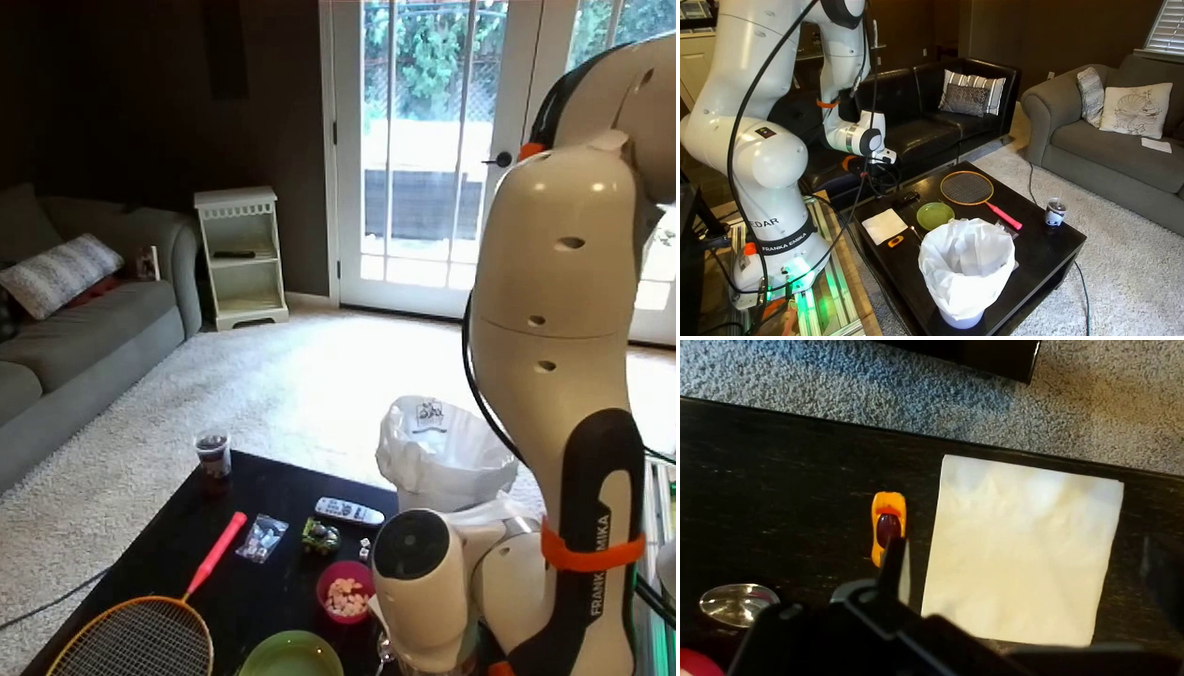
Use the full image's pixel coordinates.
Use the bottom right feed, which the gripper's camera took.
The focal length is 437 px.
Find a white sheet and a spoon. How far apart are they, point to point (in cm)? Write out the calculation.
White sheet: at (1026, 544), depth ≈ 40.4 cm
Spoon: at (739, 605), depth ≈ 39.4 cm
Difference in the image plane ≈ 26.5 cm
Depth difference = 40.4 − 39.4 = 1.0 cm
Distance = √(difference in the image plane² + depth difference²) = √(26.5² + 1.0²) = 26.5 cm
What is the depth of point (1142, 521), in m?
0.401
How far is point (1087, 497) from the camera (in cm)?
39.8
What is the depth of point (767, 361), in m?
0.814
